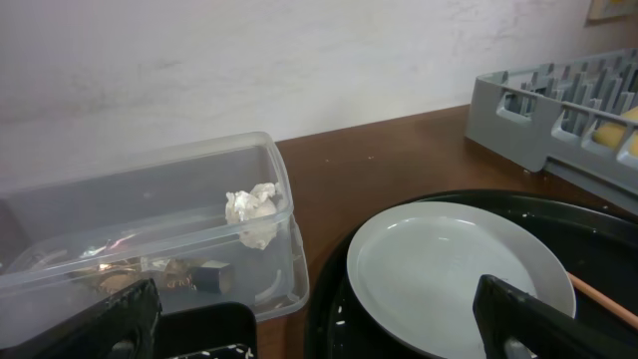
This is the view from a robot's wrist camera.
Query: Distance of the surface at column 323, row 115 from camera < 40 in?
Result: Yes
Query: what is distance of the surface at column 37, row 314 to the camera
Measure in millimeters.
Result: 226 mm
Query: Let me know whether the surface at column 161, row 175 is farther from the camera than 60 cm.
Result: No
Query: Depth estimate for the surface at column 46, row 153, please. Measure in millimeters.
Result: 525 mm
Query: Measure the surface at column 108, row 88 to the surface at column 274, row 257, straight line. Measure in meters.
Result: 0.442 m
